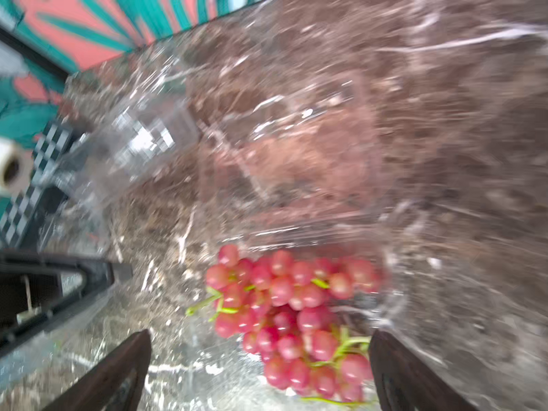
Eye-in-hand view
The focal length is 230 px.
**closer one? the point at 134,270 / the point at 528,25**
point at 528,25

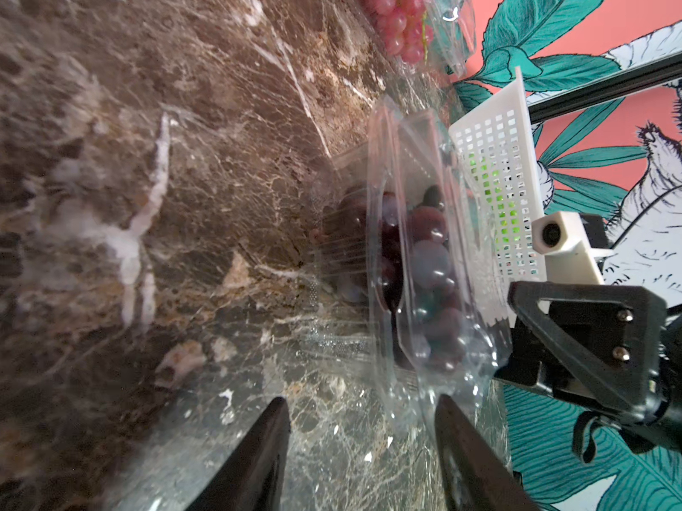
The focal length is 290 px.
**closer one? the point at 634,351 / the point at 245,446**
point at 245,446

